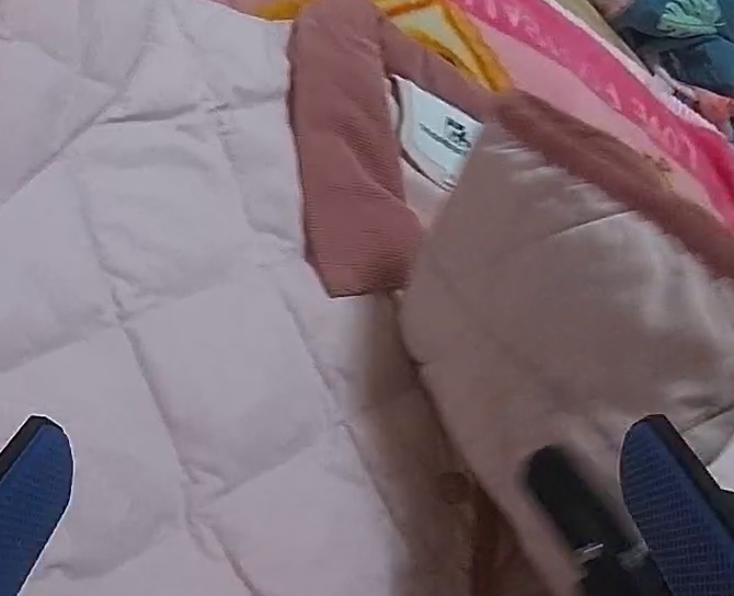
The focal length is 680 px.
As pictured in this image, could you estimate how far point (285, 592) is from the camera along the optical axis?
0.746ft

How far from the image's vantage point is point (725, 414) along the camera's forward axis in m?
0.202

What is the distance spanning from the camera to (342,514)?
25.7 centimetres

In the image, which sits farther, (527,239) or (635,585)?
(527,239)

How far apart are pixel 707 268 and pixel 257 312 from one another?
170 millimetres

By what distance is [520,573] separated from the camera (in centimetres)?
29.6

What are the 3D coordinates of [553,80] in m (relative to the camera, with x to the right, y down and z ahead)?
(0.170, -0.193, 0.570)

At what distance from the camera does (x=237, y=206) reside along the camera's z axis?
0.283m

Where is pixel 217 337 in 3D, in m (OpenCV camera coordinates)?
(-0.057, 0.016, 0.254)

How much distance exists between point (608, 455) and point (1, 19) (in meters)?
0.292

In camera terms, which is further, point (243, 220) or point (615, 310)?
point (243, 220)

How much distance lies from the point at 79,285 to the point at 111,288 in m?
0.012

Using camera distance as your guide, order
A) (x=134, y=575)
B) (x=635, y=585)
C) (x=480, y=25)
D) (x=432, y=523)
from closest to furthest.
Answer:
1. (x=635, y=585)
2. (x=134, y=575)
3. (x=432, y=523)
4. (x=480, y=25)

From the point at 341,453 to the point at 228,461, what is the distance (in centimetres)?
5.1

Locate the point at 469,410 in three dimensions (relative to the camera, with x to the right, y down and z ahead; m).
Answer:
(0.041, 0.045, 0.267)

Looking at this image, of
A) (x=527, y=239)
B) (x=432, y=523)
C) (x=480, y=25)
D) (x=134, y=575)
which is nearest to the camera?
(x=134, y=575)

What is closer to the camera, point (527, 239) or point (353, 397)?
point (527, 239)

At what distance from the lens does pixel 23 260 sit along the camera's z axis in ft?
0.692

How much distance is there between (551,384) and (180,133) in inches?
7.18

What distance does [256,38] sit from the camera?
32.1cm

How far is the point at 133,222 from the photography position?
0.247 metres

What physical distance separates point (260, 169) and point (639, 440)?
0.740 ft

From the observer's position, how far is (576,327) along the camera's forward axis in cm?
22.6
